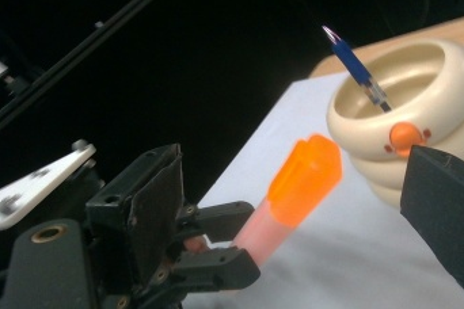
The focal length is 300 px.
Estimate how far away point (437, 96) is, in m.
0.166
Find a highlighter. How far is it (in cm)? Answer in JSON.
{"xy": [308, 176], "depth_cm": 11.5}
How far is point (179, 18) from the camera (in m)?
1.102
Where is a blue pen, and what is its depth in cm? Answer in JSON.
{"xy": [360, 73], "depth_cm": 22.7}
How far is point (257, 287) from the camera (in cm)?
28.2
